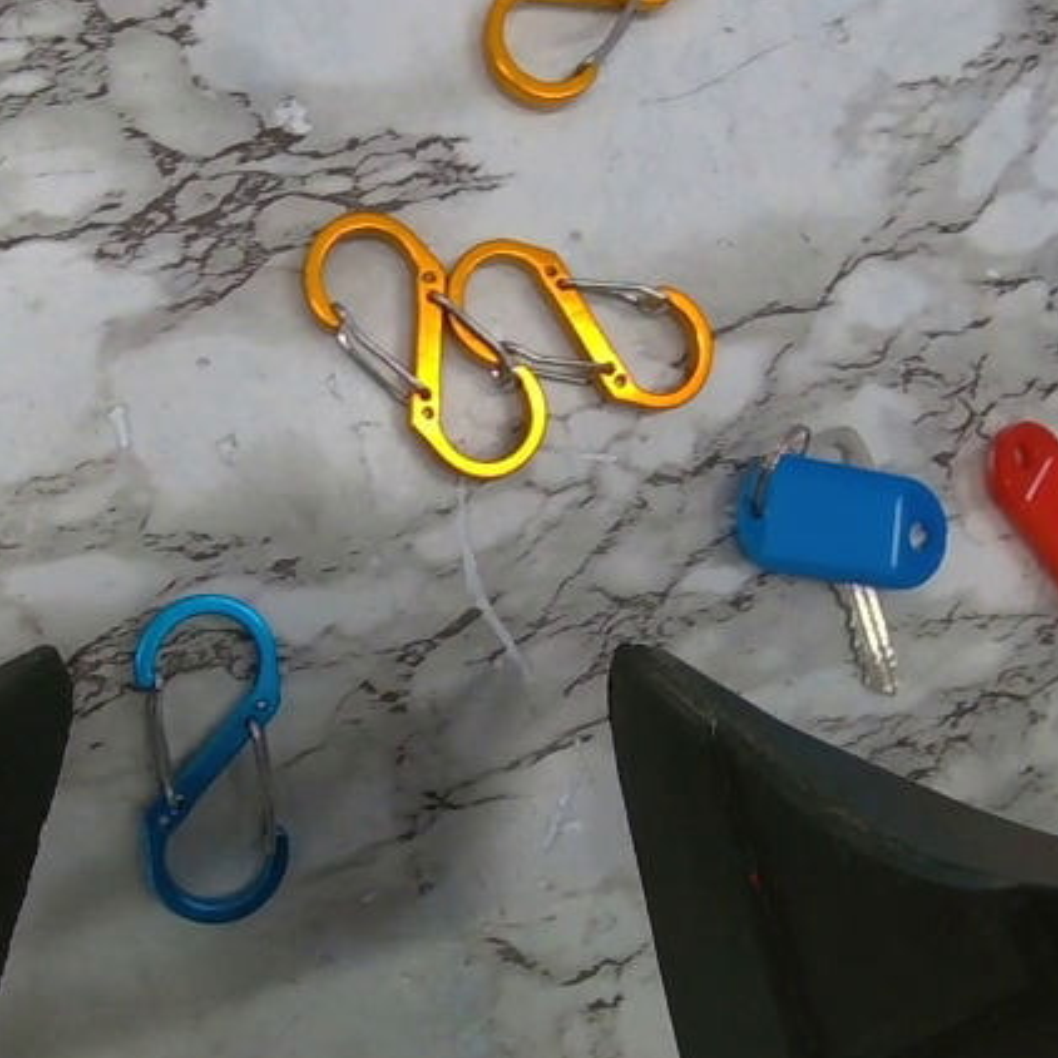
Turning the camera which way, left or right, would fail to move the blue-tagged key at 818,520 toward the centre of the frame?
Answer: left
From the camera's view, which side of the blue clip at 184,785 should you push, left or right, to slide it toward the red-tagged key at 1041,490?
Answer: left
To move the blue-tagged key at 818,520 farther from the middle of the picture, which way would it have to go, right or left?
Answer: right
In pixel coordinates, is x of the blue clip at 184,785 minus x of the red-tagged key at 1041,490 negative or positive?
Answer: negative
